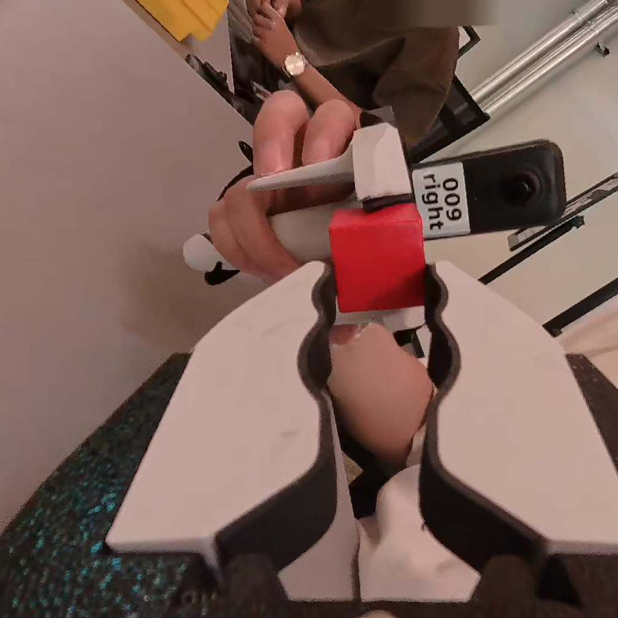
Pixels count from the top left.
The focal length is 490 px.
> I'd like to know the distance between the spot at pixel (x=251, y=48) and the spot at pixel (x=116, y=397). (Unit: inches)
44.1
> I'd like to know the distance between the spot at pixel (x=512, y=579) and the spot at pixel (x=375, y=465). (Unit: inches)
16.9
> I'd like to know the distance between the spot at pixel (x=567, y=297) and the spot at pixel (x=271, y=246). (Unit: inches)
115.2
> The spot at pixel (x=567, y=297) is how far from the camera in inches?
106.8
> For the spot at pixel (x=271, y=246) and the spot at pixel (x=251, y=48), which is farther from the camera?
spot at pixel (x=251, y=48)
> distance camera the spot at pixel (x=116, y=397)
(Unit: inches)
9.6
